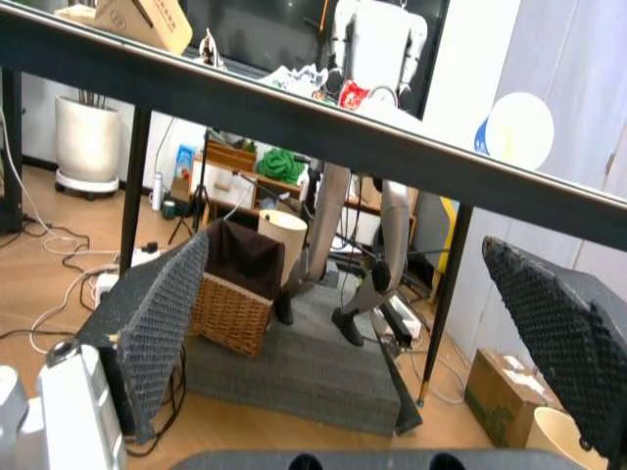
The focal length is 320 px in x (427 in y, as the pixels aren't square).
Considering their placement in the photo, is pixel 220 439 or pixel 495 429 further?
pixel 495 429

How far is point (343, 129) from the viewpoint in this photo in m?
0.354

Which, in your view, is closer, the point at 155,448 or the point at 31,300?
the point at 155,448

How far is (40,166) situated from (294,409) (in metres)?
2.689

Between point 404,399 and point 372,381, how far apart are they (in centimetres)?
15.1

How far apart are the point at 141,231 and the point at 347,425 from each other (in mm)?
1639

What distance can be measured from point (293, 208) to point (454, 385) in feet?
4.303

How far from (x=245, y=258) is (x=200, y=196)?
2.607ft

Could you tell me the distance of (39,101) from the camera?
95.23 inches

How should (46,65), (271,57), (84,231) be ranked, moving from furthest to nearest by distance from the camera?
1. (271,57)
2. (84,231)
3. (46,65)

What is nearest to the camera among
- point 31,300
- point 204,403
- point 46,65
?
point 46,65

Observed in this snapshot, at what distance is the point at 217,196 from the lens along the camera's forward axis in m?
2.389

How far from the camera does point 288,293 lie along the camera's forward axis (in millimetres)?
1374

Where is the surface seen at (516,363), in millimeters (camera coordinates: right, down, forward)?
(915, 429, 1417)

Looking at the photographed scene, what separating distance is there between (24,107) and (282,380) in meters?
2.738

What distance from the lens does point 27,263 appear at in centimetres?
142.4

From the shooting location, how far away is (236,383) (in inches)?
42.92

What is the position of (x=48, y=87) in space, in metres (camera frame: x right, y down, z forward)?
(-2.042, -0.860, 2.413)

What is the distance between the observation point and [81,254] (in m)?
1.621

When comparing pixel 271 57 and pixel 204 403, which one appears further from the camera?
pixel 271 57

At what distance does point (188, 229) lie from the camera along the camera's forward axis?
7.370 feet

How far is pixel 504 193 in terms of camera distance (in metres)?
0.385

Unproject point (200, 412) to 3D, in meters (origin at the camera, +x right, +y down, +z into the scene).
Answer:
(-0.370, 0.434, 1.034)
